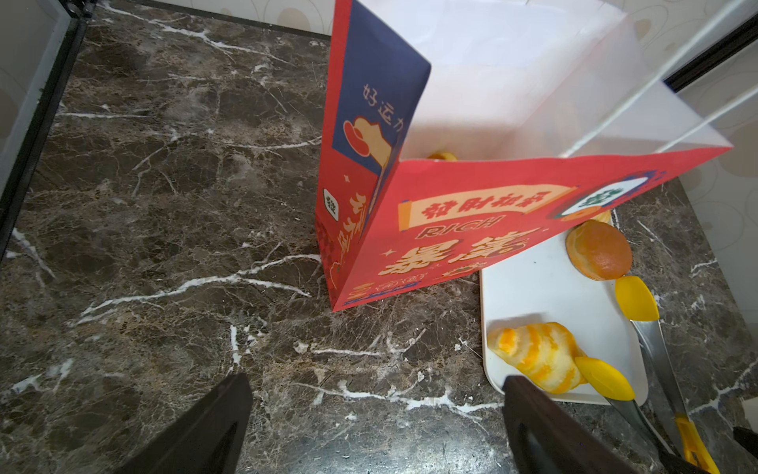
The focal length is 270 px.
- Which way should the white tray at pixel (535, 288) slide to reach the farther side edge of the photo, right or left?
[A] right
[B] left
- B
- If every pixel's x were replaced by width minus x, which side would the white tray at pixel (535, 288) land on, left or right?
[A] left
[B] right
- A
